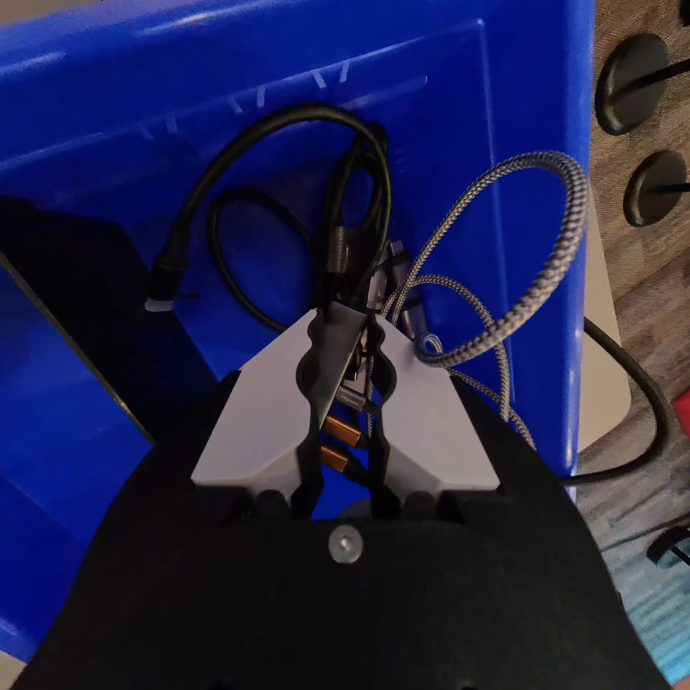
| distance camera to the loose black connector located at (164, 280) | 11.2 centimeters. |
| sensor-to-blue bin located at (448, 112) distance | 10.2 centimeters. |
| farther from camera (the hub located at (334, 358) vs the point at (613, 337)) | The point at (613, 337). |
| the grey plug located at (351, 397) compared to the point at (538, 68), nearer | The point at (538, 68). |
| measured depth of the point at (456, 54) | 8.9 centimeters. |
